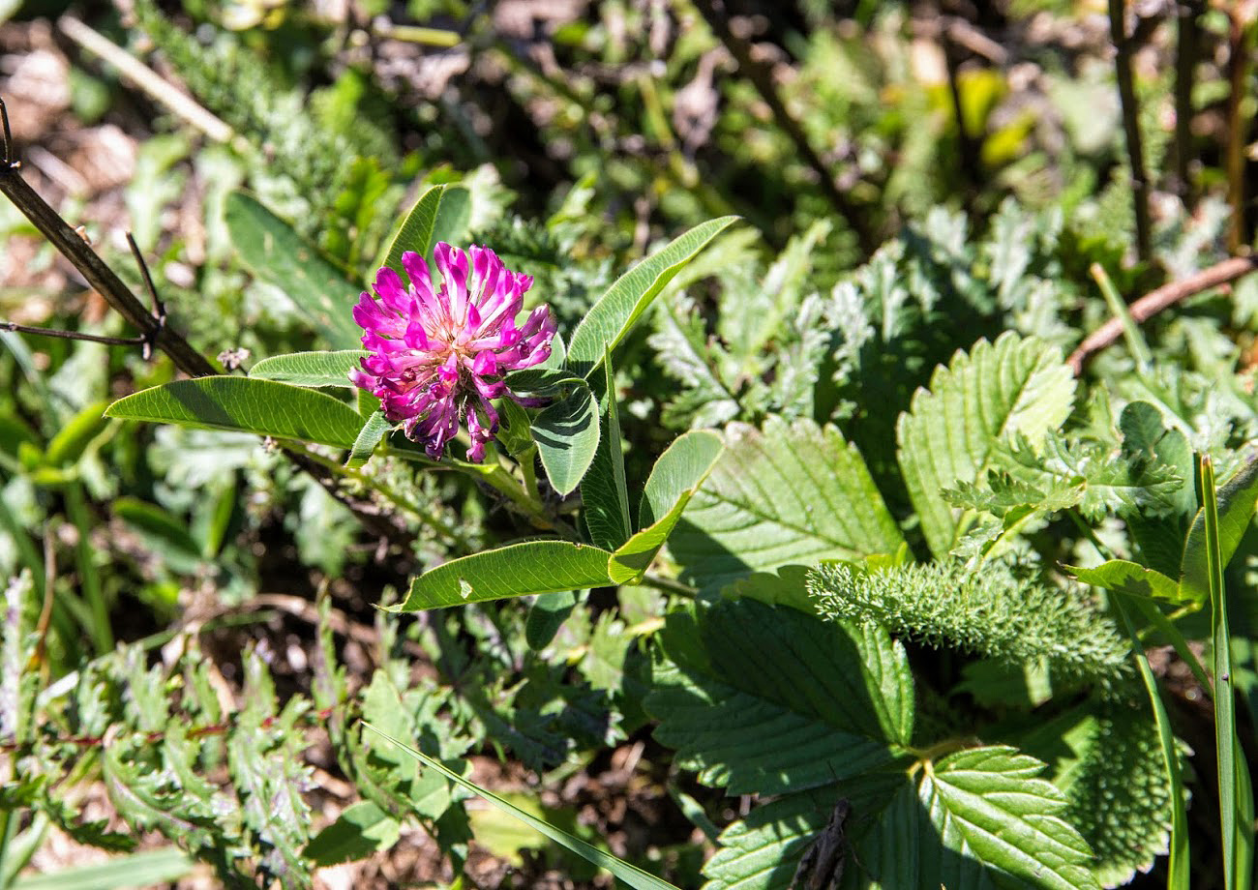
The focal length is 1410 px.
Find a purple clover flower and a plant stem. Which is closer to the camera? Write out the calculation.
Purple clover flower: at (448, 343), depth ≈ 19.5 cm
Plant stem: at (1237, 127), depth ≈ 32.5 cm
Comparison: 19.5 < 32.5
Closer to the camera: purple clover flower
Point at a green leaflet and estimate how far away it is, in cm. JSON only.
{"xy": [779, 697], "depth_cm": 22.7}
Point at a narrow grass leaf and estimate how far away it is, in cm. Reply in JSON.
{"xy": [1123, 318], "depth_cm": 25.6}
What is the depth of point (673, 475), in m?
0.199
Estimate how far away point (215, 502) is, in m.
0.323
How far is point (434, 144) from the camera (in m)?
0.371
